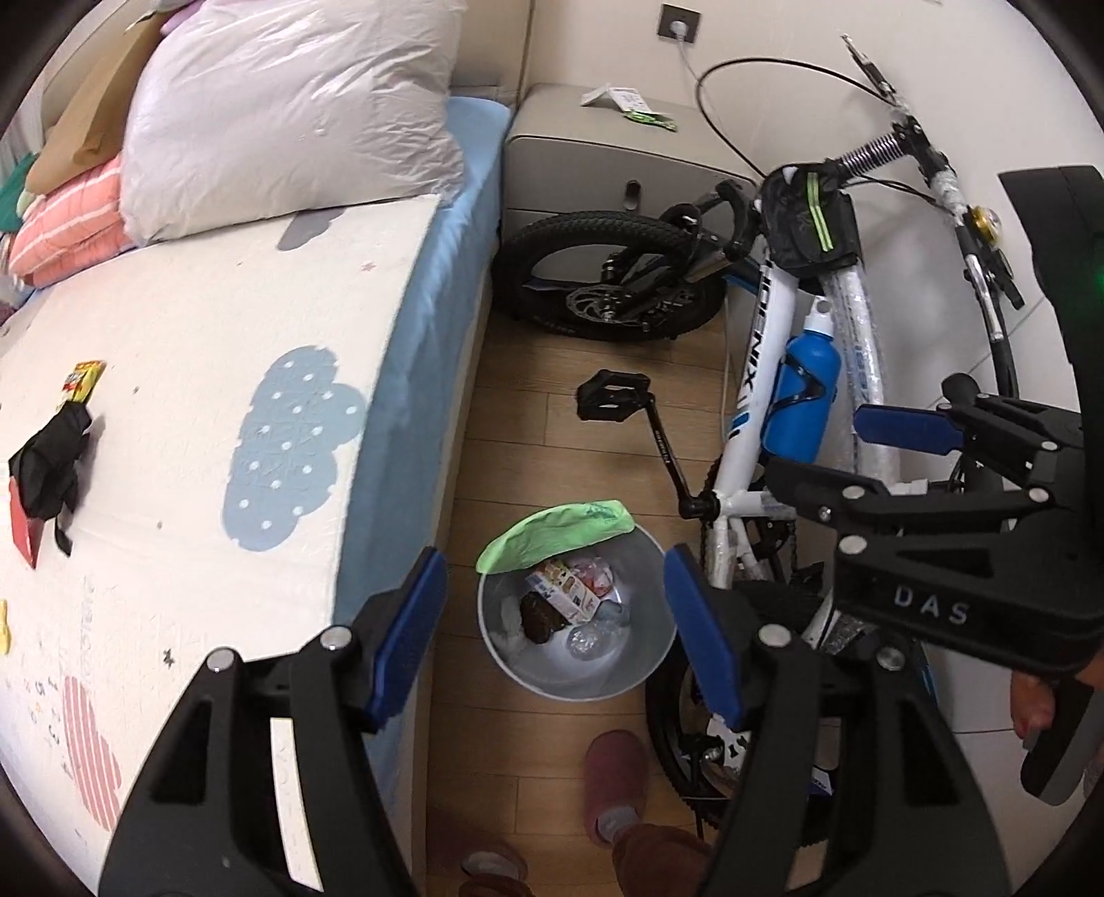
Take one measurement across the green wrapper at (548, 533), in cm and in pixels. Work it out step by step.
Actual size ≈ 17.6 cm
Edge pixels: (477, 559), (625, 507)
Apparent size = √((625 − 477)² + (559 − 507)²) = 157 px
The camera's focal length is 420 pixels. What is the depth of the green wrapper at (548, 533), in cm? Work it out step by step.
Distance = focal length × actual size / apparent size = 420 × 17.6 / 157 = 47.1 cm
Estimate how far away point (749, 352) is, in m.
0.475
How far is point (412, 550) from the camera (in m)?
0.357
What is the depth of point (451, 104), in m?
0.572
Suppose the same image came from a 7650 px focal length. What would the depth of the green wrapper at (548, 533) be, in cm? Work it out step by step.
Distance = focal length × actual size / apparent size = 7650 × 17.6 / 157 = 857.6 cm
